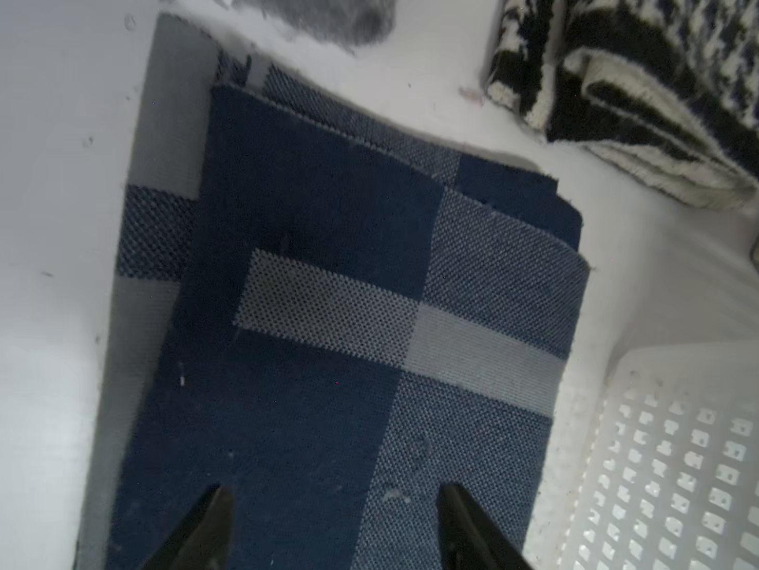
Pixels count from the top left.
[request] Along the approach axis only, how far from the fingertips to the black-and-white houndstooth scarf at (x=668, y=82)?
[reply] 12 cm
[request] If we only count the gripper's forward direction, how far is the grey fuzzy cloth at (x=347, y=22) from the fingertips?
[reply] 12 cm
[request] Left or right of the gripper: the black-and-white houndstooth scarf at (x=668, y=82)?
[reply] Right
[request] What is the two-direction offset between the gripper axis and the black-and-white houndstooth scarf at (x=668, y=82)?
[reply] Right by 16 cm, up by 10 cm
